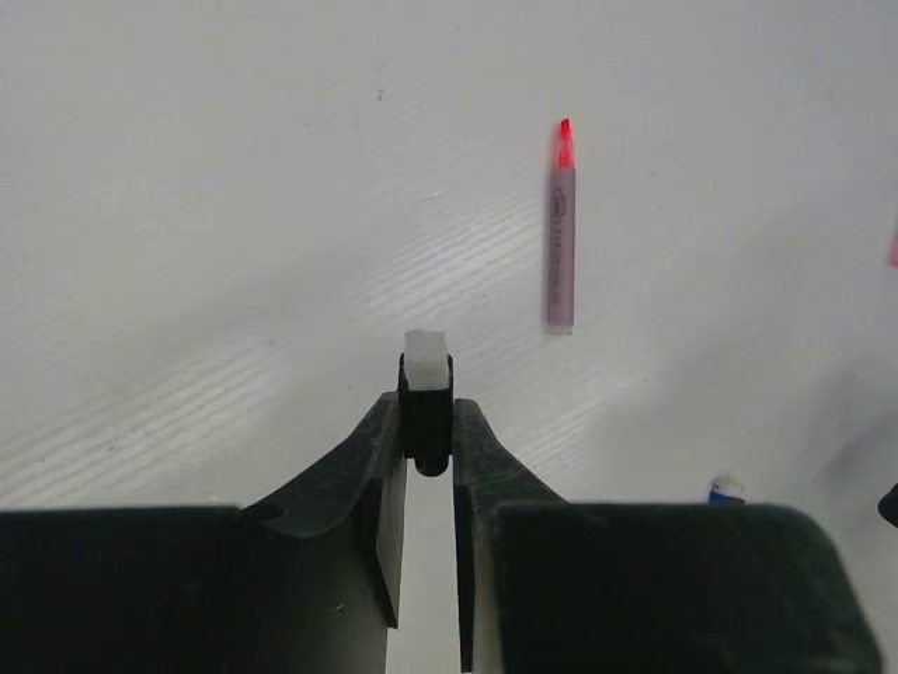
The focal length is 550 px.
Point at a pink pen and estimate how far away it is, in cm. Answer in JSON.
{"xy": [563, 174], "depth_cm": 26.3}
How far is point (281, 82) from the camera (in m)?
0.24
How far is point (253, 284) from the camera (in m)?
0.23
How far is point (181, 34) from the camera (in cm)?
22.7
